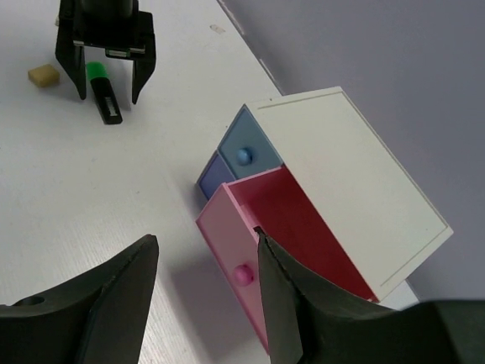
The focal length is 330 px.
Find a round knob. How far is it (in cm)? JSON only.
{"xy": [244, 276], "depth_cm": 28.6}
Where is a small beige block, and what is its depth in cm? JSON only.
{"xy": [44, 76], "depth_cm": 43.9}
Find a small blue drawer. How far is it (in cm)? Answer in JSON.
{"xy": [246, 149], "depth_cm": 35.9}
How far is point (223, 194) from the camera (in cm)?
28.6
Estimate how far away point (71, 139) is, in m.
0.424
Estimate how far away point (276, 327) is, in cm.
10.6
